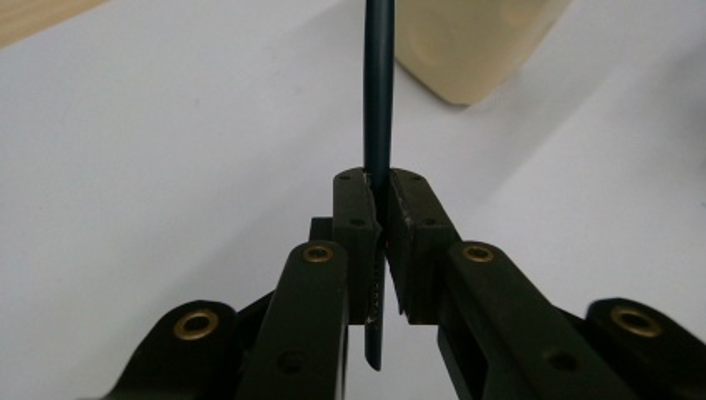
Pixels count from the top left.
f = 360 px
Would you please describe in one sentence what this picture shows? A black two-jawed gripper holds a thin, dark stick-like item above a pale surface, with part of a beige object in the background.
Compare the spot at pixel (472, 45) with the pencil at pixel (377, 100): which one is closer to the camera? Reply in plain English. The pencil is closer.
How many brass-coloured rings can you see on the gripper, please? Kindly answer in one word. Four
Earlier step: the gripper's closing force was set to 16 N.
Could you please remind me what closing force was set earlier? The closing force was set to 16 N.
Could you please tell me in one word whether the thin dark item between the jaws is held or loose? Held
